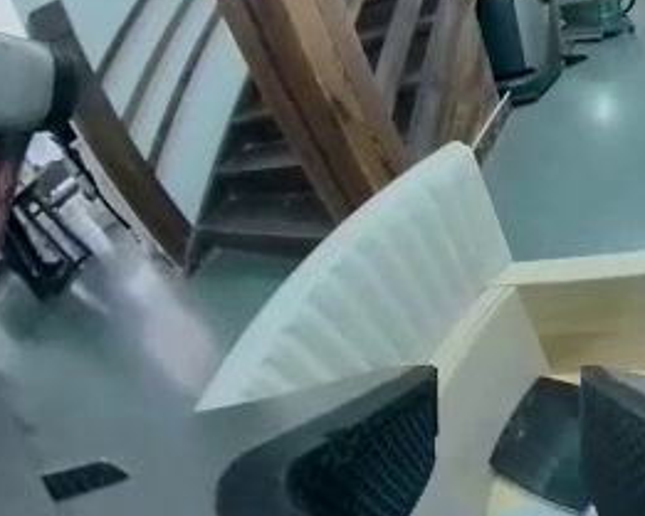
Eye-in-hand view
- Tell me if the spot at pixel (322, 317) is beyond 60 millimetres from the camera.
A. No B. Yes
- B. Yes
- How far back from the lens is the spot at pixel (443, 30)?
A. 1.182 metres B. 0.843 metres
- A. 1.182 metres
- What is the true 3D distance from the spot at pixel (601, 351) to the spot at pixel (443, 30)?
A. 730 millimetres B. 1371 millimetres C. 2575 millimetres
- B. 1371 millimetres
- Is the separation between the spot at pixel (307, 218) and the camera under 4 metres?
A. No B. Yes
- B. Yes
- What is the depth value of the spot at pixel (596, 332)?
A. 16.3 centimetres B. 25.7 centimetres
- A. 16.3 centimetres
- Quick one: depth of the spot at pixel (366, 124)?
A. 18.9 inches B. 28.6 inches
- B. 28.6 inches
